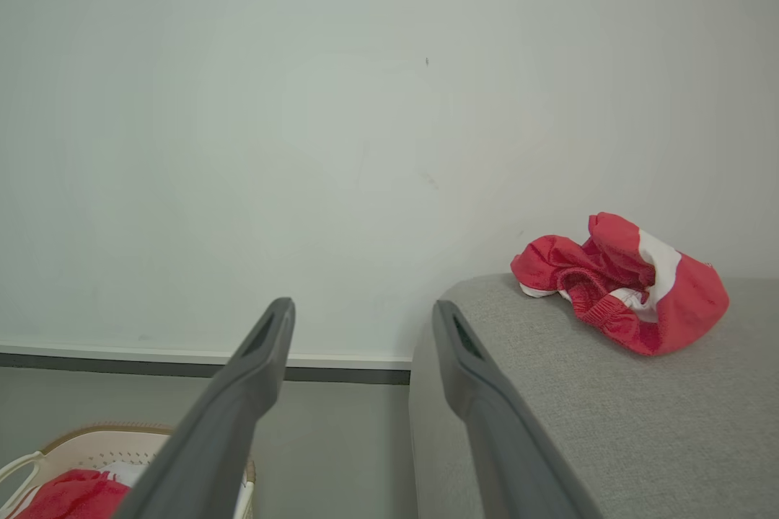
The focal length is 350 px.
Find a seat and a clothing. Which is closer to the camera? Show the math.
Seat: at (629, 404), depth ~ 25.8 cm
Clothing: at (622, 287), depth ~ 32.7 cm
Comparison: 25.8 < 32.7
Closer: seat
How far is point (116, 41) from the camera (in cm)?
47.3
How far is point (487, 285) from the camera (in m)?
0.456
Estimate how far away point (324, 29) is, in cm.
46.1
